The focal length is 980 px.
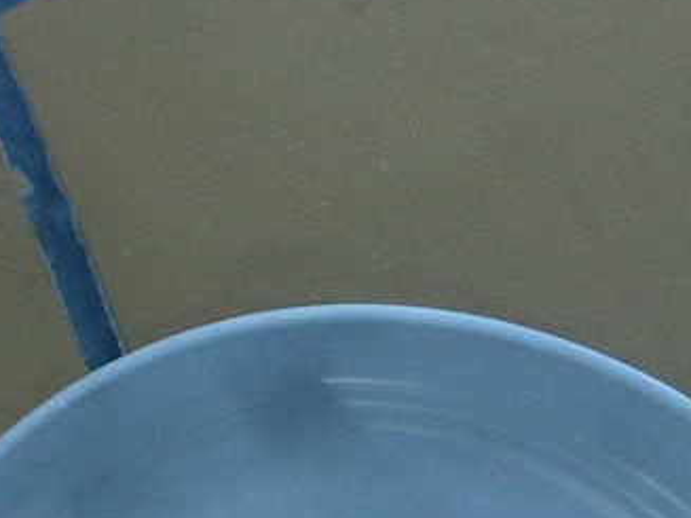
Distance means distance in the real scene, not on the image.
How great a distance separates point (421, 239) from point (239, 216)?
40 mm

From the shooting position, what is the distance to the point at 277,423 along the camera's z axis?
0.195m

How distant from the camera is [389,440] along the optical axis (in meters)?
0.196

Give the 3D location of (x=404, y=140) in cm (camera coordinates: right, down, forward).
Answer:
(1.2, -2.5, 21.6)

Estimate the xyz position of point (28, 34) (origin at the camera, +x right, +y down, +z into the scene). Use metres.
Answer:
(-0.075, -0.053, 0.228)

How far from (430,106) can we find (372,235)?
0.100 ft

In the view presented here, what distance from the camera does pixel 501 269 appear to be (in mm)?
209

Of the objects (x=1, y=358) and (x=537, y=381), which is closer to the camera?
(x=537, y=381)

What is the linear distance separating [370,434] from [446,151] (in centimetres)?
6.3

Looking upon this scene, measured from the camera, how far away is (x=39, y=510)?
188 mm

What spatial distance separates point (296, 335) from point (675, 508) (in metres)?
0.076

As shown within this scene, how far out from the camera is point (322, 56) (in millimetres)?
221

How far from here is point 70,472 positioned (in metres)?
0.188

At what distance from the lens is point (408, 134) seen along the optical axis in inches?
8.52

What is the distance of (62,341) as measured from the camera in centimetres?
21.3

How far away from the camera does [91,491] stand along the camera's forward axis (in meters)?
0.192

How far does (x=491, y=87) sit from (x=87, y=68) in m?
0.091

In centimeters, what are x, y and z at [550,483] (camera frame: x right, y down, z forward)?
(3.9, 4.3, 19.3)

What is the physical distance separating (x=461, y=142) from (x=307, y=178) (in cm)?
3.4
